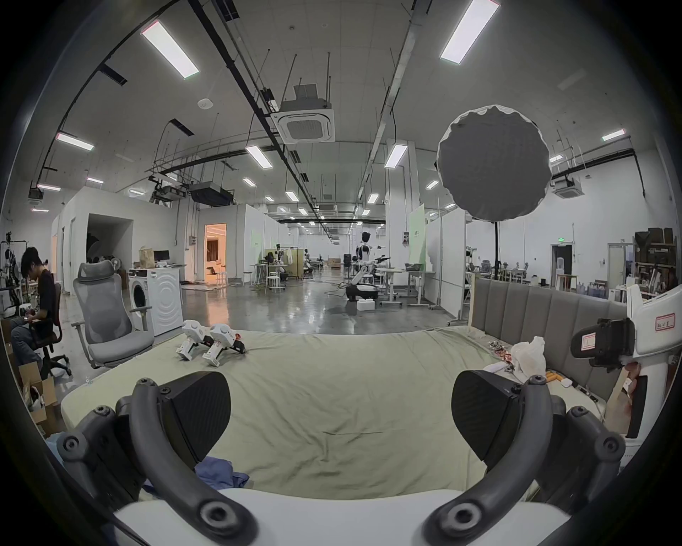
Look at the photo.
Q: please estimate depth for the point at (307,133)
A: Around 307.1 centimeters.
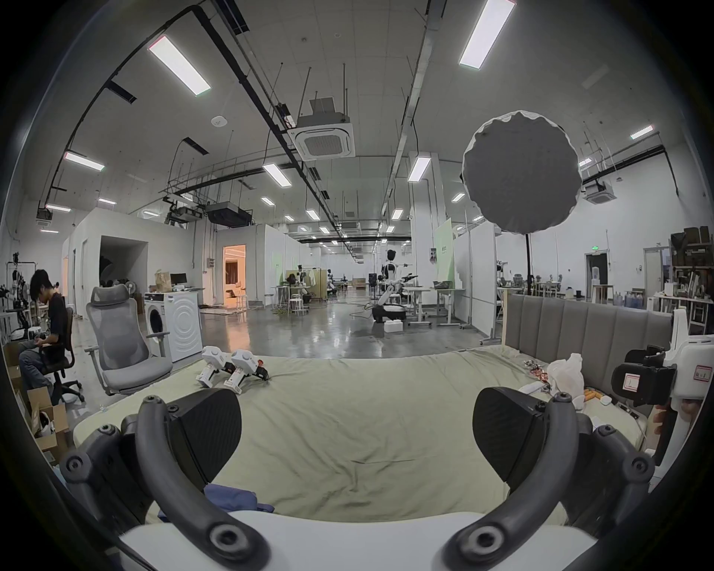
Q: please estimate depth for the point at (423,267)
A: Around 593.3 centimeters.
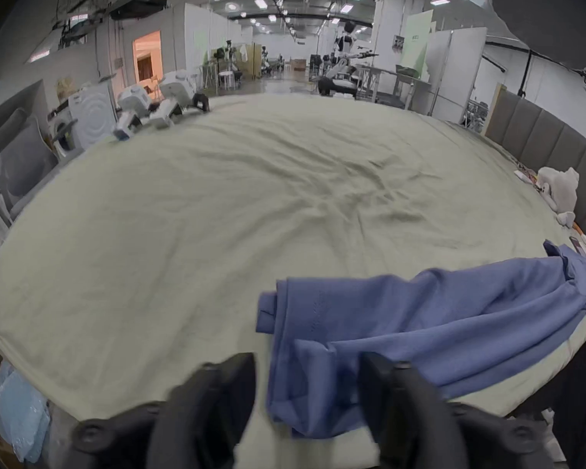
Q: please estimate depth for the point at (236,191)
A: Around 27.0 centimeters.
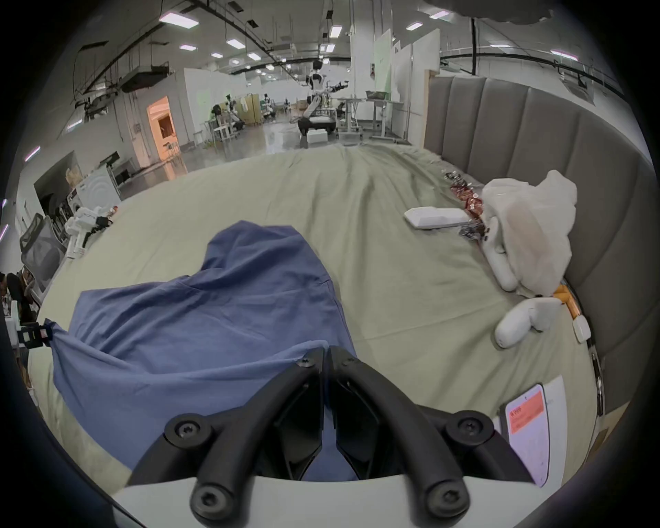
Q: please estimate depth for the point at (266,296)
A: Around 22.6 centimeters.
